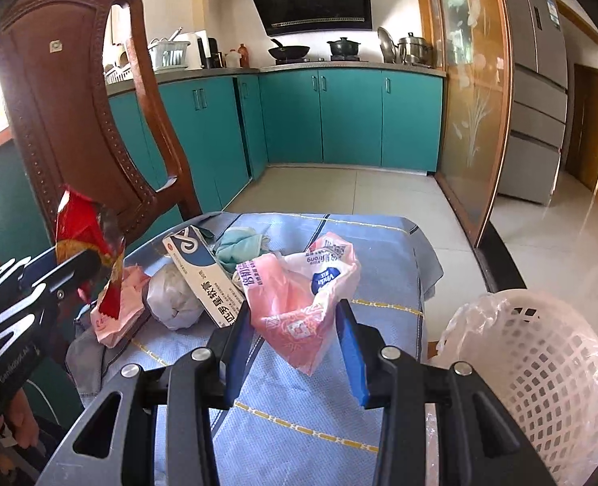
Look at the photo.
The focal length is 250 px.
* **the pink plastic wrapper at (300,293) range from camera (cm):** 11.9
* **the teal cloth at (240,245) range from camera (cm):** 30.1
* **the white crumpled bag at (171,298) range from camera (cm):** 23.0
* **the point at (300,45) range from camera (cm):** 140.8
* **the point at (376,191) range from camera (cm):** 144.1
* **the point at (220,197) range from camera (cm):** 125.5
